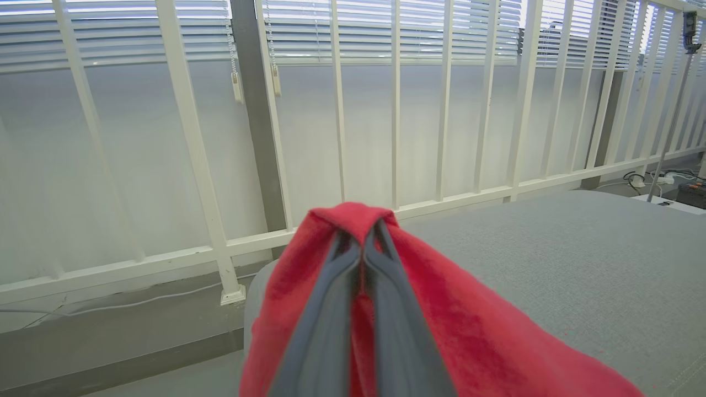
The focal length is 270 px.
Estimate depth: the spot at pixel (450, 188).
About 1180 millimeters.
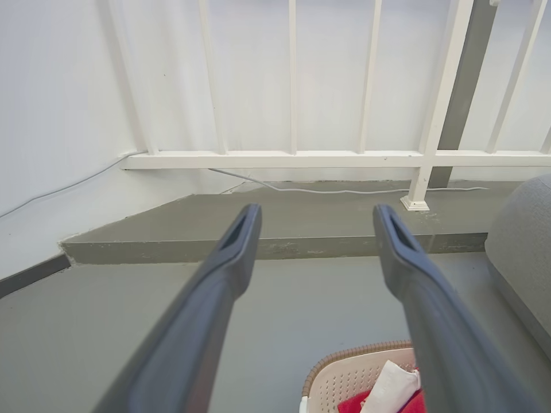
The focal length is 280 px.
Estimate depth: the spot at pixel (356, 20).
About 795 millimeters.
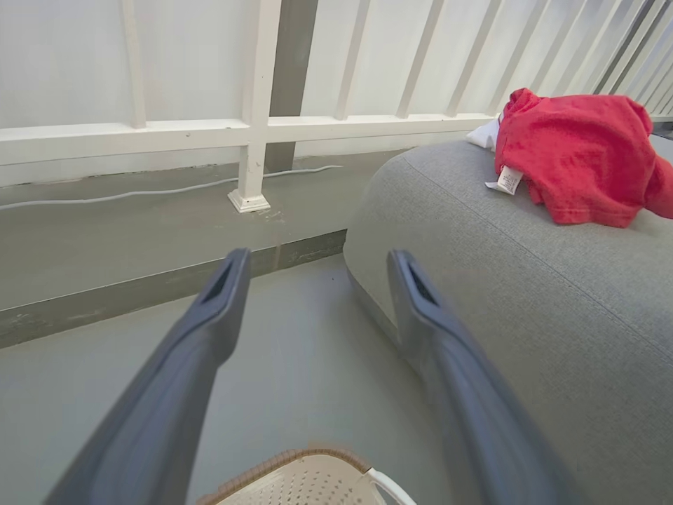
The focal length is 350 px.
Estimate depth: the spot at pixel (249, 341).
About 568 millimeters.
